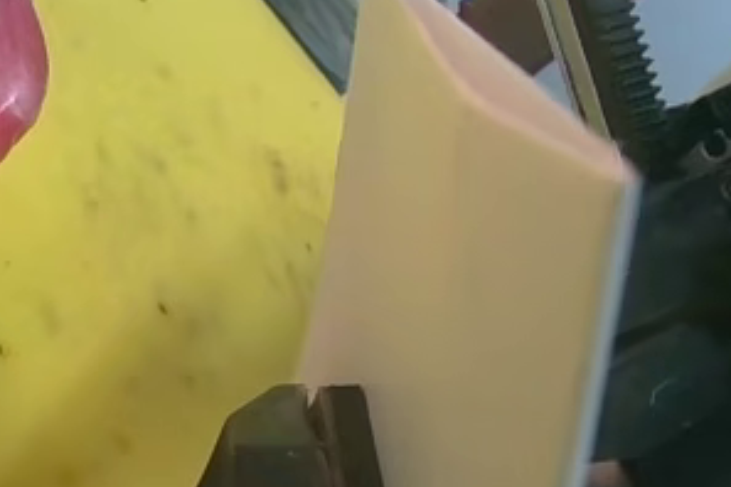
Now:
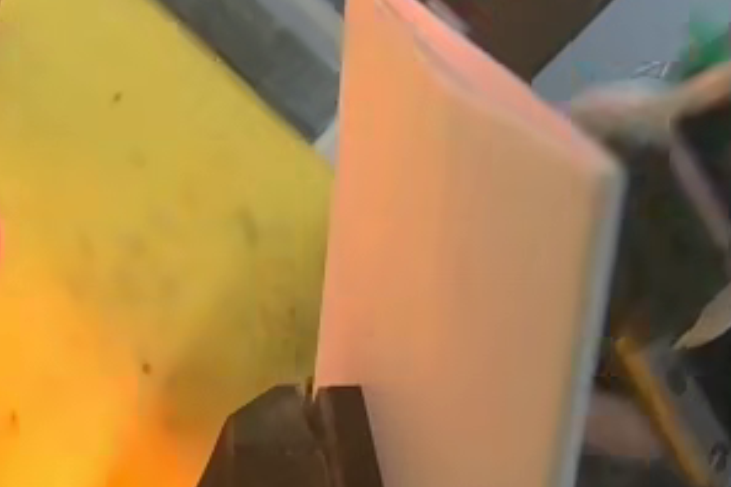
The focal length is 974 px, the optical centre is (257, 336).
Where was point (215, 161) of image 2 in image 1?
[241, 92]
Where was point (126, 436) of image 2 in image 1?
[136, 388]
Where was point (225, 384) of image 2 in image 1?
[247, 343]
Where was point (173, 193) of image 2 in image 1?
[196, 116]
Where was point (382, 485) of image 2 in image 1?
on the gripper
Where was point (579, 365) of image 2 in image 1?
on the gripper
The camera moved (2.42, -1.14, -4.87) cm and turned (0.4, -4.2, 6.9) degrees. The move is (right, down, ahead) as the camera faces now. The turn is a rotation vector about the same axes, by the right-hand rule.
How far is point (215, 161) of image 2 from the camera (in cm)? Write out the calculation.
Same point in image 1: (241, 92)
Lens distortion: small
With the camera's turn undone = (241, 92) rotated by (-0.4, 4.2, -6.9) degrees = (283, 98)
Disparity in x = 283 - 215 = 68 px
Pixels from centre = 283 - 257 = 26 px
Depth = (focal length × move right - pixels from centre × move ahead) / disparity = (974 × 2.42 - 26 × (-4.87)) / 68 = (2357.08 - (-126.62)) / 68 = 2483.7 / 68 = 36.5 cm
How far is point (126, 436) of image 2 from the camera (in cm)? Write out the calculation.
Same point in image 1: (136, 388)
Lens distortion: small
With the camera's turn undone = (136, 388) rotated by (-0.4, 4.2, -6.9) degrees = (215, 404)
Disparity in x = 215 - 126 = 89 px
Pixels from centre = 215 - 257 = -42 px
Depth = (focal length × move right - pixels from centre × move ahead) / disparity = (974 × 2.42 - (-42) × (-4.87)) / 89 = (2357.08 - 204.54) / 89 = 2152.54 / 89 = 24.2 cm
